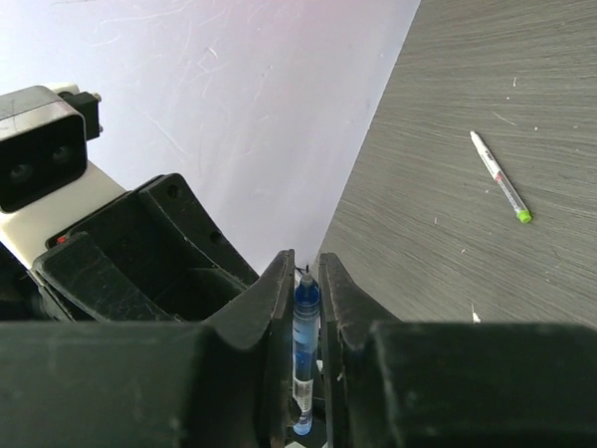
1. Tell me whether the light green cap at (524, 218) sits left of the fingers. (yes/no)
no
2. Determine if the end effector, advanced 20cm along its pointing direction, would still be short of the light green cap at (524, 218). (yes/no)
no
